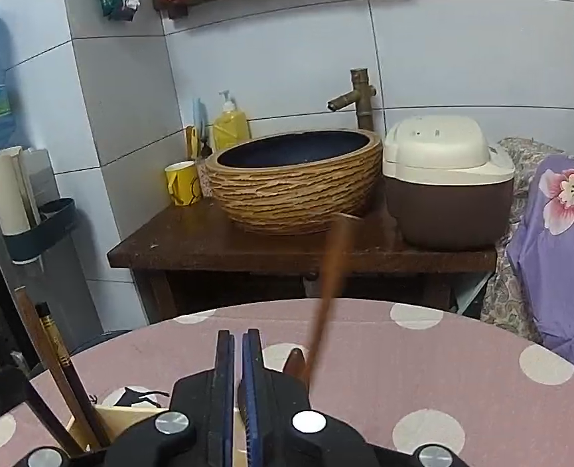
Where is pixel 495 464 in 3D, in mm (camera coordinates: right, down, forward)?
(193, 201, 287)

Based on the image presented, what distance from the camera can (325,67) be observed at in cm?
101.7

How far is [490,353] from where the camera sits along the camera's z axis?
1.377ft

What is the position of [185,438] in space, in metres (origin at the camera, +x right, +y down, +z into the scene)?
(-0.020, 0.042, 0.073)

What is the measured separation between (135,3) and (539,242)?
0.98 m

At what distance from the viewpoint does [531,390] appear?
0.35 meters

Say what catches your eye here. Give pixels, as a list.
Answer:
- blurred brown stick (329, 295)

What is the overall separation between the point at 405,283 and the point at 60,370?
66.7cm

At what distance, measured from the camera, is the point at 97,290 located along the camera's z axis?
998mm

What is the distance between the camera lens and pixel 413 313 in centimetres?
51.5

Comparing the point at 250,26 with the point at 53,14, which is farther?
the point at 250,26

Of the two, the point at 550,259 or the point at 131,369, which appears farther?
the point at 550,259

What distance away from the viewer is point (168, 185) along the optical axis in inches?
42.01

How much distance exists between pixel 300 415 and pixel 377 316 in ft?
1.51

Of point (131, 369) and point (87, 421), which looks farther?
point (131, 369)

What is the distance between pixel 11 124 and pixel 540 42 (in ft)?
4.42

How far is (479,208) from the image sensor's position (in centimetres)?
59.3

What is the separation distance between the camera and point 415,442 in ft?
1.09
